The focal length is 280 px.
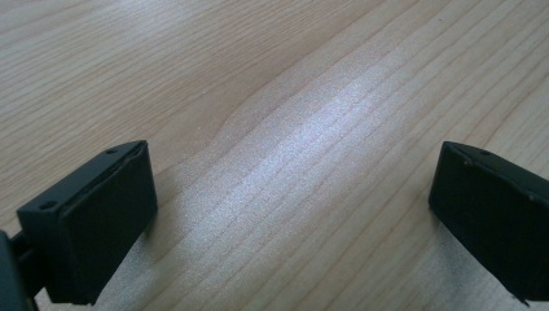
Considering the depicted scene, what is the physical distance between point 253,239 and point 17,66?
0.122 meters

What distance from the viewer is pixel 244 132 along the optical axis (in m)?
0.107

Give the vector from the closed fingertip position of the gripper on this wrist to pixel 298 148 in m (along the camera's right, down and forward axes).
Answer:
(0.004, 0.002, -0.003)

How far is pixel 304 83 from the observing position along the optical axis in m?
0.116

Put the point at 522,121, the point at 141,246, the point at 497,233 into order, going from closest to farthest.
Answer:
the point at 497,233 < the point at 141,246 < the point at 522,121

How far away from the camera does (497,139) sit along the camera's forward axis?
0.107 m

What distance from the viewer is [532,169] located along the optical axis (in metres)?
0.103

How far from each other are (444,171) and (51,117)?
0.140 m

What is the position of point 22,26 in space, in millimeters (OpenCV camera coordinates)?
(-113, -58, 126)

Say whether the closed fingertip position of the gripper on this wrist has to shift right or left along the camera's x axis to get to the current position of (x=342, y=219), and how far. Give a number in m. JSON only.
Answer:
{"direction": "right", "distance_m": 0.018}

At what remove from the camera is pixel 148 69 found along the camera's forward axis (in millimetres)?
118

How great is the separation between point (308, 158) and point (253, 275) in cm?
4.4

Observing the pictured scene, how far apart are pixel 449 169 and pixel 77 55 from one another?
0.487 feet

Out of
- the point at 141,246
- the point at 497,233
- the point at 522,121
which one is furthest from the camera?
the point at 522,121

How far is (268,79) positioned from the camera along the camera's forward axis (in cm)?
11.6

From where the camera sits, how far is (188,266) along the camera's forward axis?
88 mm

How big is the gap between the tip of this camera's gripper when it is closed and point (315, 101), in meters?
0.021

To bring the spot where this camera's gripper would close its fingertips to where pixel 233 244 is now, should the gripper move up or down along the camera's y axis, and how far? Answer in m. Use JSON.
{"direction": "down", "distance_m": 0.033}

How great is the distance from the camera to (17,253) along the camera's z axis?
0.056 metres

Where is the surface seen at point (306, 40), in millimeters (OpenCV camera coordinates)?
(14, -51, 125)

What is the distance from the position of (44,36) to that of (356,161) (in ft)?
0.473

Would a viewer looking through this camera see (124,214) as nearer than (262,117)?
Yes

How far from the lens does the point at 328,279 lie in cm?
8.7

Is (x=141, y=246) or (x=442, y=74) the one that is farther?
(x=442, y=74)

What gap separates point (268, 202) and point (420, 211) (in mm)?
52

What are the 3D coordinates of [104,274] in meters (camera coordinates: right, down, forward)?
(-0.040, 0.028, 0.065)
